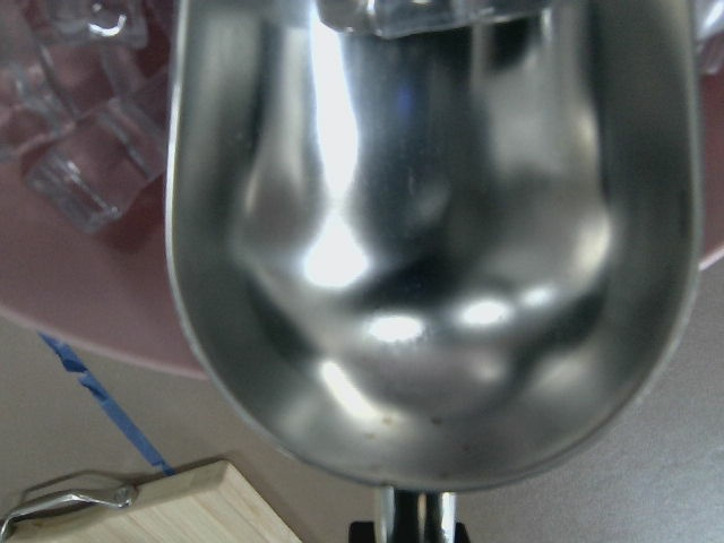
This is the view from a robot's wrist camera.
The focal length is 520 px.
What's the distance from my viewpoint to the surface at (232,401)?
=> About 4.3 inches
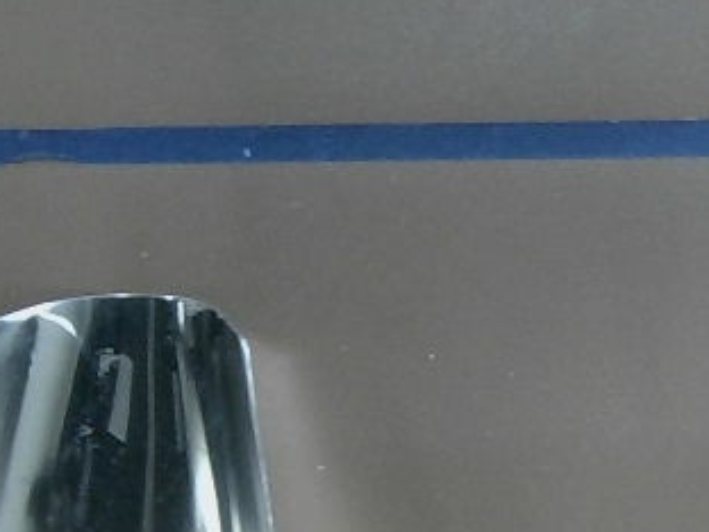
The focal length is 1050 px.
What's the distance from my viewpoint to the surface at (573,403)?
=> About 10.9 inches
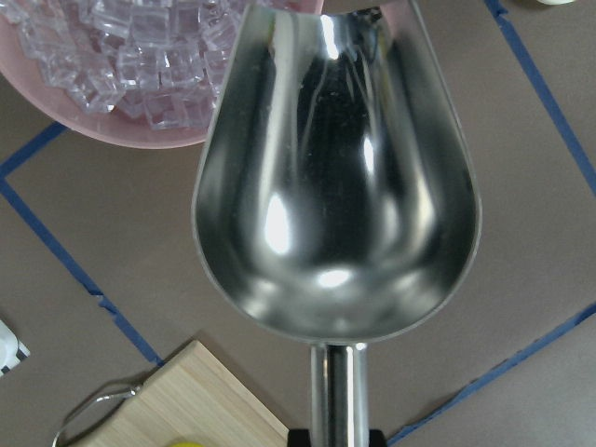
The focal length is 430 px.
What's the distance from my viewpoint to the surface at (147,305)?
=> About 14.5 inches
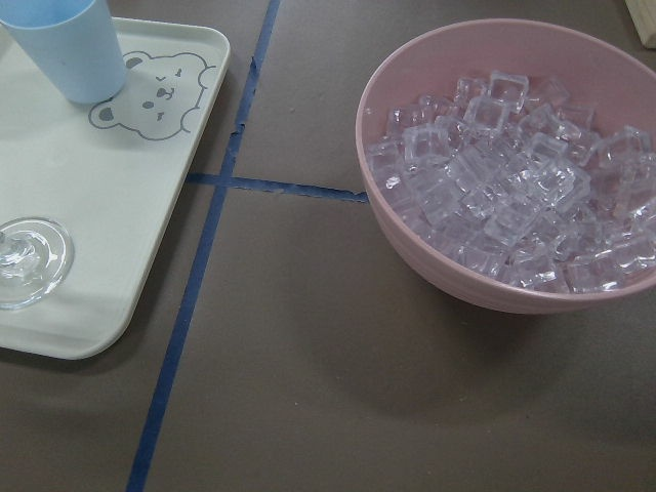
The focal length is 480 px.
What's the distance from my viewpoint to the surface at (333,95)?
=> About 16.3 inches
